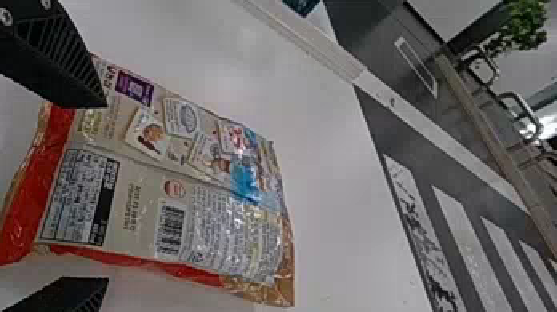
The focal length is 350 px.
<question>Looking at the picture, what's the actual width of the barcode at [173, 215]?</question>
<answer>Around 17 mm</answer>
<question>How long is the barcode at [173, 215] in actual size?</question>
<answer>Around 35 mm</answer>
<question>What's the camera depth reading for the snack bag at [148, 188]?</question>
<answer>Around 235 mm</answer>
